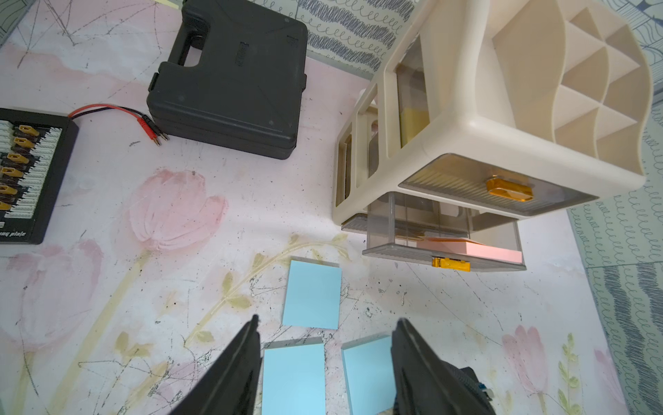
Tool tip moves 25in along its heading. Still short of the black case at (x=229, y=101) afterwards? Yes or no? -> No
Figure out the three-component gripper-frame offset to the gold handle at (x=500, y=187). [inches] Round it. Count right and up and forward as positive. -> [+6, +0, +5]
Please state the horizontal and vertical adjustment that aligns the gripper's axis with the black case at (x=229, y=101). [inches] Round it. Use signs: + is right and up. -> [-5, +2]
